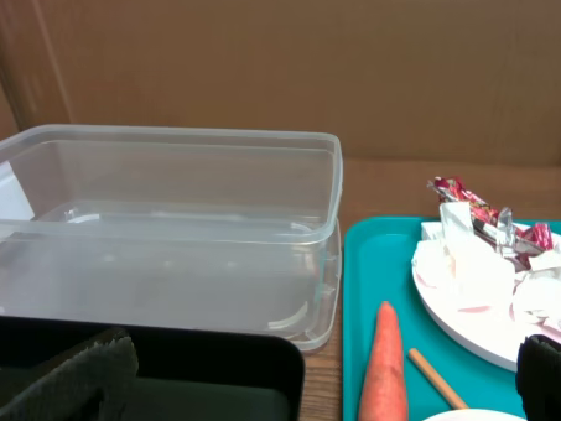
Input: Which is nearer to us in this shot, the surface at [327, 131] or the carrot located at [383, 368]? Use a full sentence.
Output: From the camera's viewpoint, the closer of the surface at [327, 131] and the carrot located at [383, 368] is the carrot located at [383, 368].
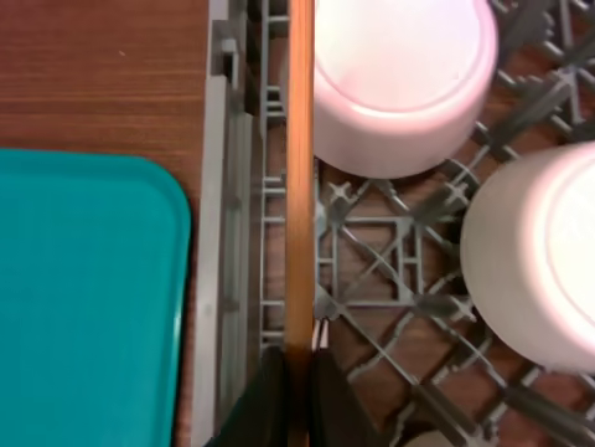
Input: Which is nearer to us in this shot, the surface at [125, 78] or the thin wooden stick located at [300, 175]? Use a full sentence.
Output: From the camera's viewpoint, the closer of the surface at [125, 78] and the thin wooden stick located at [300, 175] is the thin wooden stick located at [300, 175].
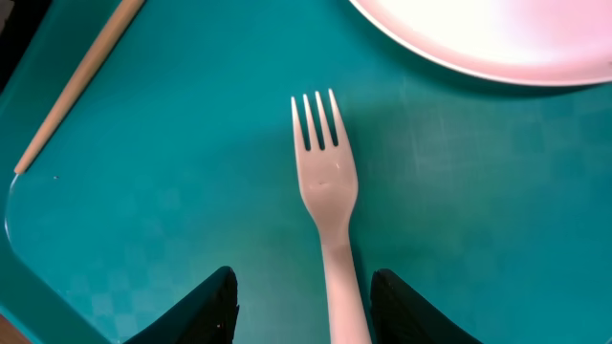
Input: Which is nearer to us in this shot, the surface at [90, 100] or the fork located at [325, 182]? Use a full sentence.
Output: From the camera's viewpoint, the closer of the surface at [90, 100] and the fork located at [325, 182] is the fork located at [325, 182].
